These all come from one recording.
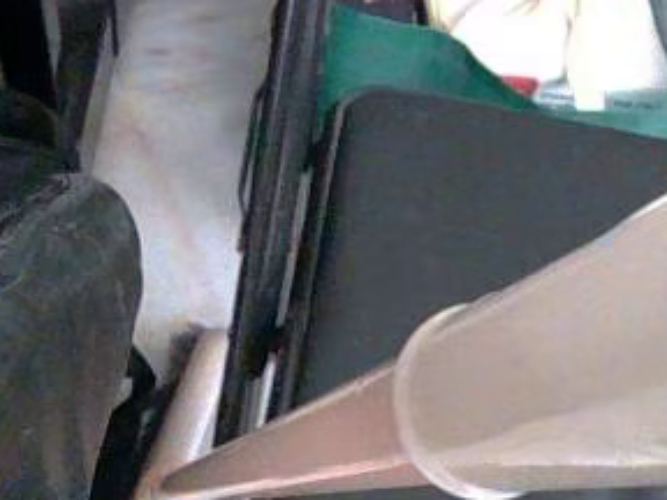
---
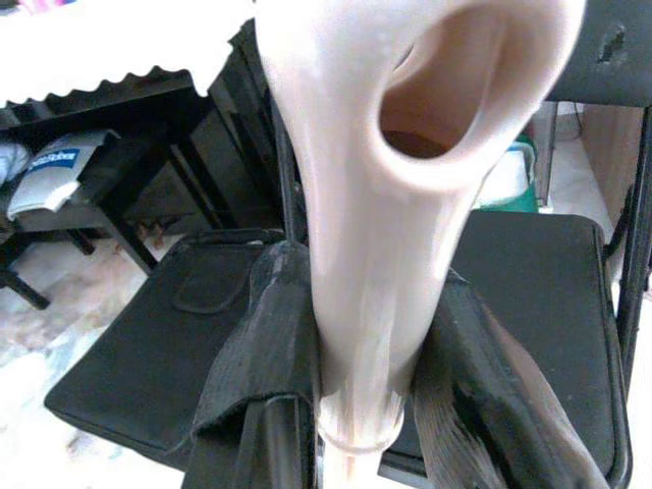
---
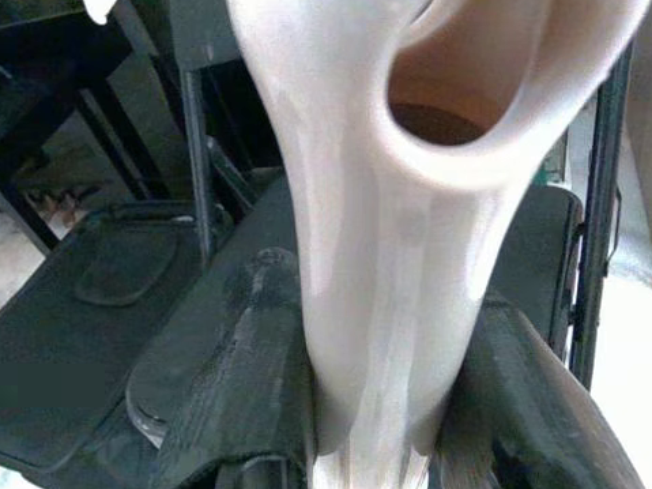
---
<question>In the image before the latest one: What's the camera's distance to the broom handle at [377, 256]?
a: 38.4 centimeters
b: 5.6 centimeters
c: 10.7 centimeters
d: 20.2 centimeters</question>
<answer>b: 5.6 centimeters</answer>
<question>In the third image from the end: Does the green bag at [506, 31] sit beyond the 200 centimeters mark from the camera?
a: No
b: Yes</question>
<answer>a: No</answer>
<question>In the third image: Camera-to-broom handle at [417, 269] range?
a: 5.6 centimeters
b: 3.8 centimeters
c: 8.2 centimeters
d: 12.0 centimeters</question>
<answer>a: 5.6 centimeters</answer>
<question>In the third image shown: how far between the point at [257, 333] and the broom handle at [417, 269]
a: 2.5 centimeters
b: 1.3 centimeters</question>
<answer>a: 2.5 centimeters</answer>
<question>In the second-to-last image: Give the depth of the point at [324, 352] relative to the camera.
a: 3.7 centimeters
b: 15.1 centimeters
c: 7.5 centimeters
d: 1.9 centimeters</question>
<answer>c: 7.5 centimeters</answer>
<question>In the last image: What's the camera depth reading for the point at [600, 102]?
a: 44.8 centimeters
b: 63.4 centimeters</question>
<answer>a: 44.8 centimeters</answer>
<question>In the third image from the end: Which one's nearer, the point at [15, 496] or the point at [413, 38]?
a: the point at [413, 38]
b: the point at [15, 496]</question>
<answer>b: the point at [15, 496]</answer>
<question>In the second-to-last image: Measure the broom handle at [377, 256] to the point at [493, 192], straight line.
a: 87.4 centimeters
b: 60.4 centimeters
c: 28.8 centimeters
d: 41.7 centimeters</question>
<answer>a: 87.4 centimeters</answer>
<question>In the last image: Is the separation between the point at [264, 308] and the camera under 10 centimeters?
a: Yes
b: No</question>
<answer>a: Yes</answer>
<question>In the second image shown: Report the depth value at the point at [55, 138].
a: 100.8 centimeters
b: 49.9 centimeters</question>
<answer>a: 100.8 centimeters</answer>
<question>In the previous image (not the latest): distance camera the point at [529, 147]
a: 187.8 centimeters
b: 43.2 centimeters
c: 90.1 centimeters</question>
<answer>c: 90.1 centimeters</answer>
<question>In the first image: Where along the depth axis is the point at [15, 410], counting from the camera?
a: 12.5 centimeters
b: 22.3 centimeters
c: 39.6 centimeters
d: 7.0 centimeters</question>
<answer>d: 7.0 centimeters</answer>
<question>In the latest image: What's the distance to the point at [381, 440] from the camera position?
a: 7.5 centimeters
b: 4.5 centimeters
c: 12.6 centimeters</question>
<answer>a: 7.5 centimeters</answer>
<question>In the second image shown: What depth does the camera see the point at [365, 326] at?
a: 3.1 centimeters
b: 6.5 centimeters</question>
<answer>b: 6.5 centimeters</answer>
